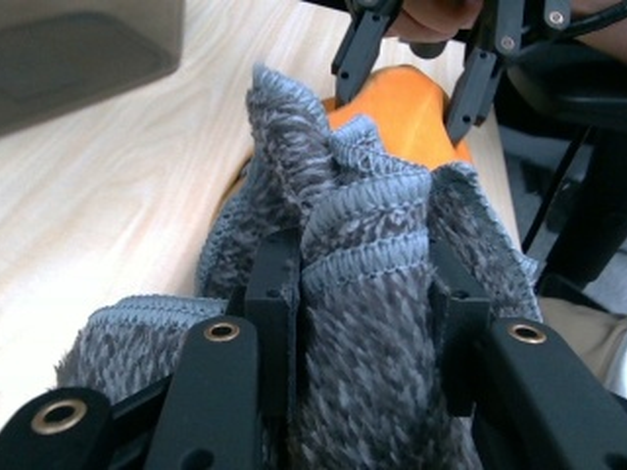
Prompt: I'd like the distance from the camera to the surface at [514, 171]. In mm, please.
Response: ~1464mm.

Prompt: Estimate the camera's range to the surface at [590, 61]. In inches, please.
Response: ~13.4in.

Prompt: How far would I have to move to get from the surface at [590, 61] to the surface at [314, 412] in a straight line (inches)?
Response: ~15.2in.

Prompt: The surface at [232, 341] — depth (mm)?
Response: ~68mm.

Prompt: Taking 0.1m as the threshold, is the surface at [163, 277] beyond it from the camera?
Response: Yes.

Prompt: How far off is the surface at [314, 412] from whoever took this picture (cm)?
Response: ~7.6cm.

